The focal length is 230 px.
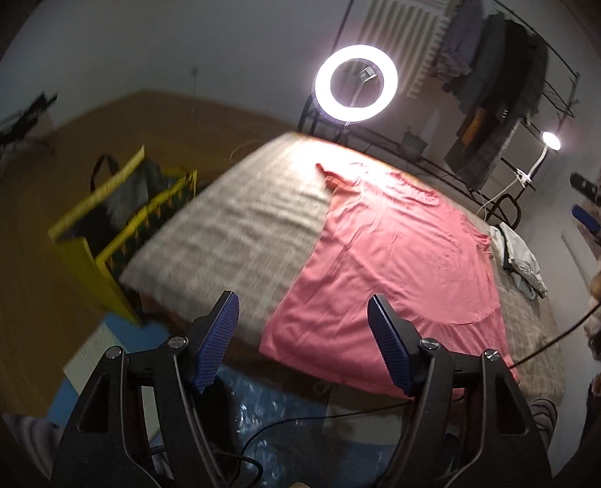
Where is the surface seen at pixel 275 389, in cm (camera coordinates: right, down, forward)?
(-5.6, 33.1, 45.2)

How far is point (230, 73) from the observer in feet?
4.517

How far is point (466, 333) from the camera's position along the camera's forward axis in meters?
0.291

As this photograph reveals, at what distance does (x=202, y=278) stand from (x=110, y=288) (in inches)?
9.30

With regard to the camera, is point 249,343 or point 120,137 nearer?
point 249,343

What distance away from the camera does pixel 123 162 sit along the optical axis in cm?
84.4

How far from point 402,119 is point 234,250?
1528 millimetres

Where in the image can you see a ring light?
[356, 83]

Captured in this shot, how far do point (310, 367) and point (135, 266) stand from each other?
0.274 meters

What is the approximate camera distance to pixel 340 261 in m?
0.349

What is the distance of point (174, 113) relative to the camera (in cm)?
127.9

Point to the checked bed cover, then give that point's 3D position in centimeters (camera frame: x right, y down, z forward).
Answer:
[240,232], at (-9.2, -1.8, 35.0)

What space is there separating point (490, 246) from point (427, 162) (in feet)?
2.820

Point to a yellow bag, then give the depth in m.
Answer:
(111,224), 0.373 m

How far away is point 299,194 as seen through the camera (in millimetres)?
453

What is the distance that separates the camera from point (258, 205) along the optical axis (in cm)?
40.3

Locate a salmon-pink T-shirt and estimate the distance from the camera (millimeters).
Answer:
(395, 262), 374 millimeters

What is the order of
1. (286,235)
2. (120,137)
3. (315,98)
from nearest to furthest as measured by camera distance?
(286,235) → (315,98) → (120,137)

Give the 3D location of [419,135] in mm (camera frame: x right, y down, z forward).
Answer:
(832, -753, 1349)

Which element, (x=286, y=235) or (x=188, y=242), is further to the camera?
(x=286, y=235)

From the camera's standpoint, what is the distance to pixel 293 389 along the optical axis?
0.461 meters
